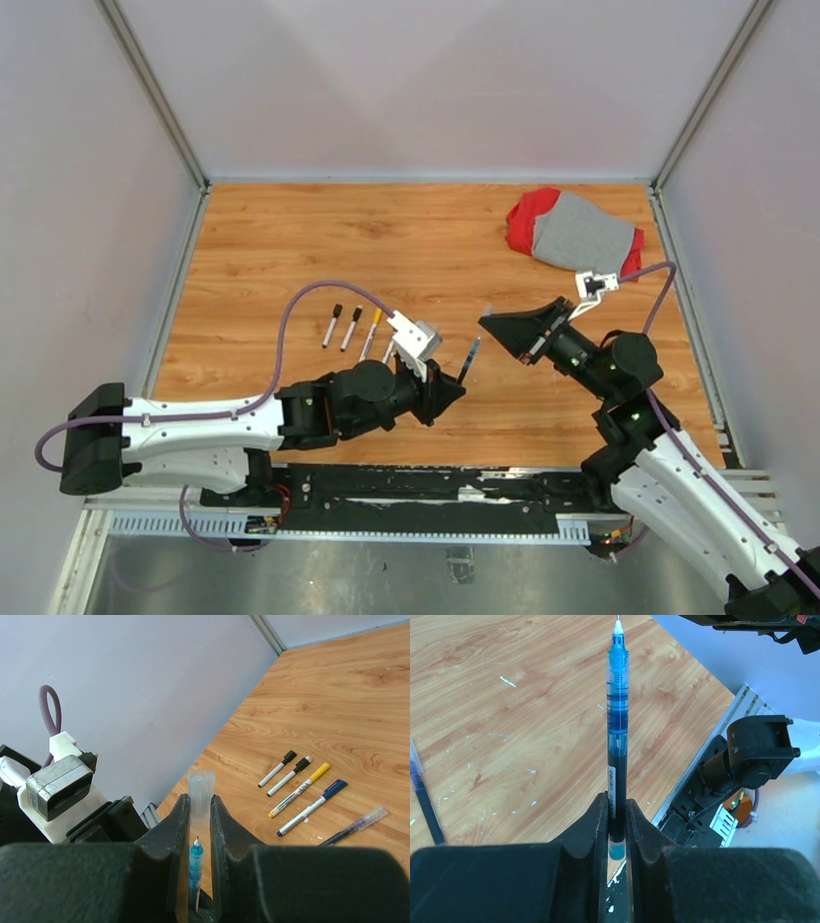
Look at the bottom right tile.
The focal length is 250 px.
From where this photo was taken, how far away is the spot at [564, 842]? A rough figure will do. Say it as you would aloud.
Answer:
Eighty millimetres.
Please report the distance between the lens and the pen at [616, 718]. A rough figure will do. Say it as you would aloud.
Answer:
One hundred ten millimetres.
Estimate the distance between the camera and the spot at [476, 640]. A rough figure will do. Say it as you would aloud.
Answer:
Three hundred seventy millimetres.
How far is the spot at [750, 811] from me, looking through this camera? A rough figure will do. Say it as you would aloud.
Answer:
Four hundred forty-nine millimetres.
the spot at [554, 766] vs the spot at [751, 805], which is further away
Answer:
The spot at [751, 805].
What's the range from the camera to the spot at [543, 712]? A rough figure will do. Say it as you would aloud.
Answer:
Three hundred sixty-eight millimetres.
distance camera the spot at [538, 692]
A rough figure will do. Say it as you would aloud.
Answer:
Three hundred seventy-eight millimetres.
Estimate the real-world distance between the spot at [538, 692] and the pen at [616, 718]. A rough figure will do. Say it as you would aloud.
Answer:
Three hundred nine millimetres.
